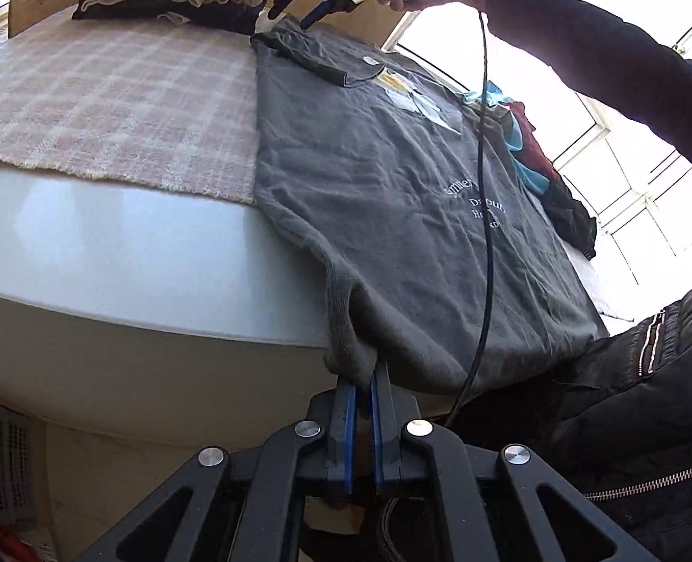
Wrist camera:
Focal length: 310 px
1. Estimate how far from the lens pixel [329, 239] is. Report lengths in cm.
16.7 centimeters
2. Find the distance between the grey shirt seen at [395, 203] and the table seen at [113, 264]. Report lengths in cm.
18.1 centimeters
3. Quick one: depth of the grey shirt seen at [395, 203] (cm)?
21.6 centimeters
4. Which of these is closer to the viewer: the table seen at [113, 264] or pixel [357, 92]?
the table seen at [113, 264]
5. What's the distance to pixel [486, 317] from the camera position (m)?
0.199 meters
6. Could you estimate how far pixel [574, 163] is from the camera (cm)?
102.3 centimeters
